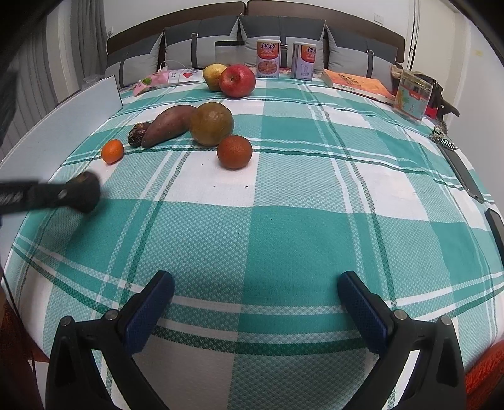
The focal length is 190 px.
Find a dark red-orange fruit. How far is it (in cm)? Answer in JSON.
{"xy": [234, 152], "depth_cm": 15.9}
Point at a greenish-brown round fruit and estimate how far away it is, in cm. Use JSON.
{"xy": [211, 123], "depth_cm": 17.4}
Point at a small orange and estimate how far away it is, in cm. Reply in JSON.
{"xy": [112, 151], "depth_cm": 17.9}
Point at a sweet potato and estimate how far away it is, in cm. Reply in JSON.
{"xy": [170, 125], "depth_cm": 19.7}
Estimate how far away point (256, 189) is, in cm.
15.7
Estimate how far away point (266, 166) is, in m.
0.176
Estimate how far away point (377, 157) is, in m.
0.197
